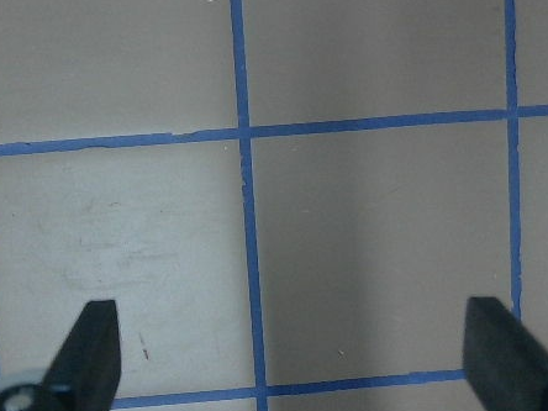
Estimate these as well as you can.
1. Say whether point (539, 378) is located less than 200 millimeters from the camera that shot this. Return JSON.
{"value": true}
2. Give the depth of point (330, 311) relative to the camera. Report lengths in millimetres. Return JSON.
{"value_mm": 534}
3. How much distance separates the camera from point (325, 137) in millimetres? Return JSON.
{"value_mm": 509}
4. Please give distance of point (128, 120) from point (62, 238). Report lengths in millimetres. Return JSON.
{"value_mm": 121}
5. How far does the camera sit from point (367, 47) in millimetres? Return JSON.
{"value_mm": 499}
6. Estimate depth: point (128, 120). Report lengths in millimetres. Return JSON.
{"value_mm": 494}
7. Point (100, 409) — depth in millimetres? Return JSON.
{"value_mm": 129}
